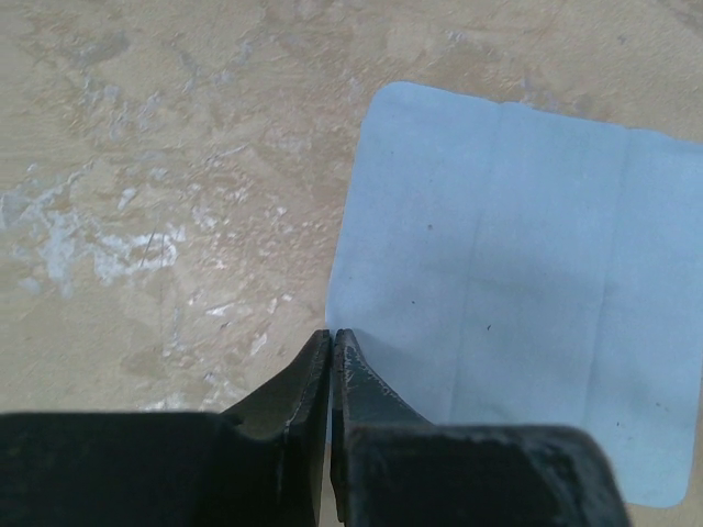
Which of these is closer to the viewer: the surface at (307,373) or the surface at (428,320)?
The surface at (307,373)
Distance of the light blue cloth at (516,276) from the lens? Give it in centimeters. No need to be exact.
About 16 centimeters
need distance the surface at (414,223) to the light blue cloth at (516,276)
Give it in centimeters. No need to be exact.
About 4 centimeters
